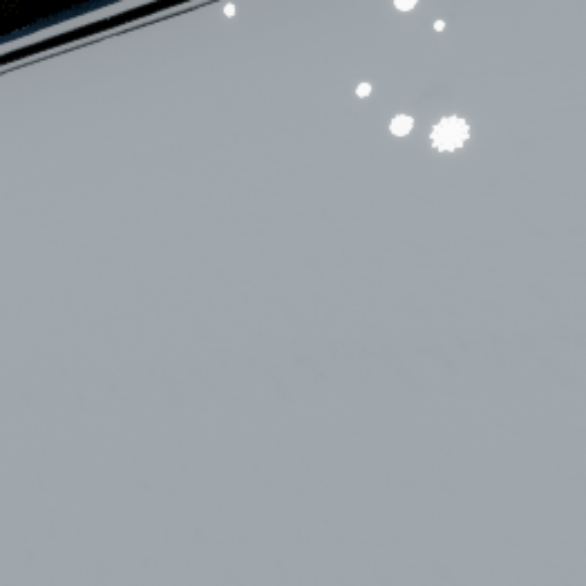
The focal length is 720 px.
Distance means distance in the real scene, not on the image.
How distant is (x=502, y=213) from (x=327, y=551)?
271 cm

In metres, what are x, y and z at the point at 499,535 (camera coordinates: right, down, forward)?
(0.78, 0.96, 2.91)

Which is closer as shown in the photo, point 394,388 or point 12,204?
point 394,388

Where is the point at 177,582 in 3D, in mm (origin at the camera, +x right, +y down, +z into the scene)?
(-492, 1262, 2946)

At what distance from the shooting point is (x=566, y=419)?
336 centimetres

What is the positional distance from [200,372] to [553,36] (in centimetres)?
475

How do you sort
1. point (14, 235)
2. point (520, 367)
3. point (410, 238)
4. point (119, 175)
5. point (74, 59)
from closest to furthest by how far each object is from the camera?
point (520, 367), point (410, 238), point (14, 235), point (119, 175), point (74, 59)

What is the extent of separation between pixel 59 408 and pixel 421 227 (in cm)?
260

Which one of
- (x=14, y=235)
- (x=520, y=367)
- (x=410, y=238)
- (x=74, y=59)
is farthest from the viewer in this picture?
(x=74, y=59)

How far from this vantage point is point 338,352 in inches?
162

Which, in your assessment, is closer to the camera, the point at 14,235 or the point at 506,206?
the point at 506,206

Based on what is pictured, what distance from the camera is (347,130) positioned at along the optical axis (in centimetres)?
678

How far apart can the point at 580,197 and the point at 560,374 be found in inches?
63.4

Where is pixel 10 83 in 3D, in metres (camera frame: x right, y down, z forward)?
(-5.22, -3.81, 13.16)

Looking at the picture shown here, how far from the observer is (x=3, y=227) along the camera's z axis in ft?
23.6

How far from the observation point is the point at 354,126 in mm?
6824

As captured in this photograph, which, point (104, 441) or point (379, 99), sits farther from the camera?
point (379, 99)

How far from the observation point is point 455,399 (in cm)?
361

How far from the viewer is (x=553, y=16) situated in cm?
770

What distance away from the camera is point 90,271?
5762mm

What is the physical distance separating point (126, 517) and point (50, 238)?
3.92m

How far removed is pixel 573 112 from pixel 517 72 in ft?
3.53

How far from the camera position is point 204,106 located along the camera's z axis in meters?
8.56
